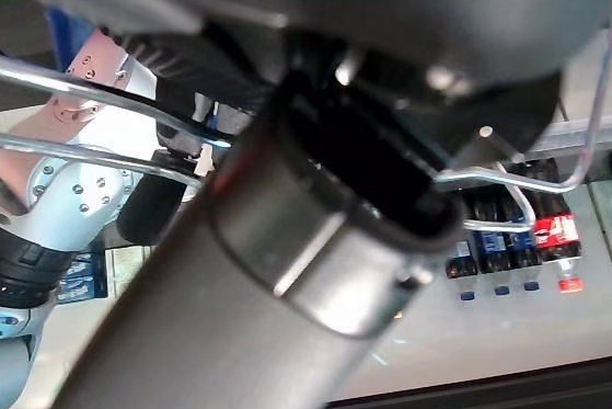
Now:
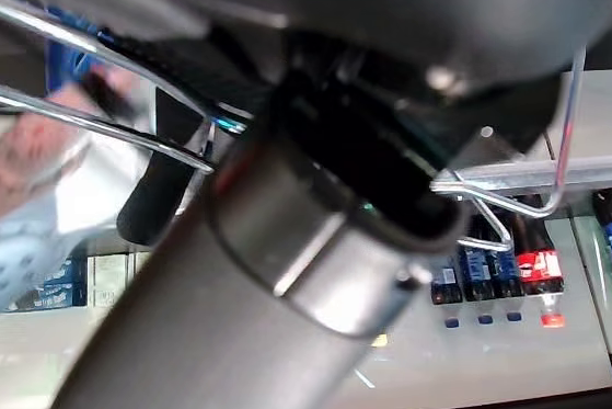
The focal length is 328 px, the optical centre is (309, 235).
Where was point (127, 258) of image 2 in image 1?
[143, 249]
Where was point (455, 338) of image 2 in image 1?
[472, 311]
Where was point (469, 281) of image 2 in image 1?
[483, 253]
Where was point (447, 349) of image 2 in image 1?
[463, 322]
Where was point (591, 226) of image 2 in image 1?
[609, 190]
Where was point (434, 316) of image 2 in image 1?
[449, 290]
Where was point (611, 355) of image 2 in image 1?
out of view
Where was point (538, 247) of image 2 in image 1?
[553, 211]
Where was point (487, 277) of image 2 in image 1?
[502, 248]
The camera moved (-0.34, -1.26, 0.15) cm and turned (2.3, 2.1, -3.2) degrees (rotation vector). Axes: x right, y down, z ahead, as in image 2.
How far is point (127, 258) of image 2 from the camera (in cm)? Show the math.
In image 1: (143, 249)
Lens distortion: small
Without the rotation = (143, 249) rotated by (-2.3, -2.1, 3.2) degrees = (126, 253)
Disparity in y = 253 − 258 = -5 px, too small to triangulate
Estimated depth ≈ 71.9 cm
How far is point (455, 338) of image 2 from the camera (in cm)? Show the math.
In image 1: (472, 311)
Lens distortion: small
Without the rotation = (472, 311) rotated by (-2.3, -2.1, 3.2) degrees = (454, 332)
Disparity in y = 332 − 338 = -6 px, too small to triangulate
Estimated depth ≈ 72.6 cm
